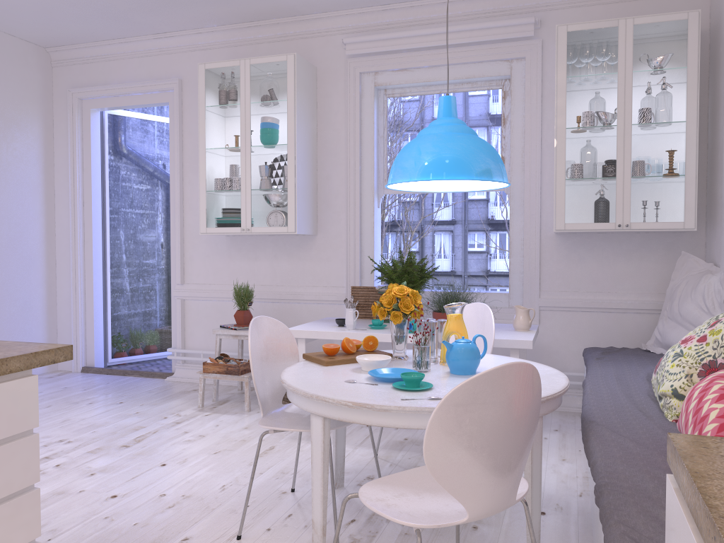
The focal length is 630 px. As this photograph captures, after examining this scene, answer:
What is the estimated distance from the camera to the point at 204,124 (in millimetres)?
4787

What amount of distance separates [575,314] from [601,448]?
2.45 metres

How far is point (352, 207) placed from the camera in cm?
485

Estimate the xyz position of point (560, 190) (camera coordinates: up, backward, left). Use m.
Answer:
(0.52, -3.99, -1.26)

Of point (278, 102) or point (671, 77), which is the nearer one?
point (671, 77)

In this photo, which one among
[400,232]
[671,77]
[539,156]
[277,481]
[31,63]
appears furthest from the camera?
[400,232]

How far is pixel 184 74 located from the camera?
17.3ft

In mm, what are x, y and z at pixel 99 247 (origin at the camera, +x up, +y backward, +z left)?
(219, -5786, 2424)

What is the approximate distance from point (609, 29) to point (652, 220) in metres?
1.21

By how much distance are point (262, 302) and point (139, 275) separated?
1716 mm

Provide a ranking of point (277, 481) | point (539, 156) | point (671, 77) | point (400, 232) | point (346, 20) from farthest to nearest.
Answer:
point (400, 232) → point (346, 20) → point (539, 156) → point (671, 77) → point (277, 481)

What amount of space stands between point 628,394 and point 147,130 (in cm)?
511

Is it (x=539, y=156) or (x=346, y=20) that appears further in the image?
(x=346, y=20)

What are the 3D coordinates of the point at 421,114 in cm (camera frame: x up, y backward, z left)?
(120, -481, -45)

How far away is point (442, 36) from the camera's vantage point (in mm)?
4507

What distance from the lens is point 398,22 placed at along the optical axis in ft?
15.3

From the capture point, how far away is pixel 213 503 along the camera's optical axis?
2.77 metres

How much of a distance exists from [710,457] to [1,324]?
559 centimetres

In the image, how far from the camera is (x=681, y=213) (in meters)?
3.78

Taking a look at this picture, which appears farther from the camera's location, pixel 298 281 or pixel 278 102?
pixel 298 281

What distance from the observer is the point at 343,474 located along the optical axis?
117 inches

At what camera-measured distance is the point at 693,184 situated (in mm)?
3753

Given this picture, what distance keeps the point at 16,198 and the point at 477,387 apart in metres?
5.10
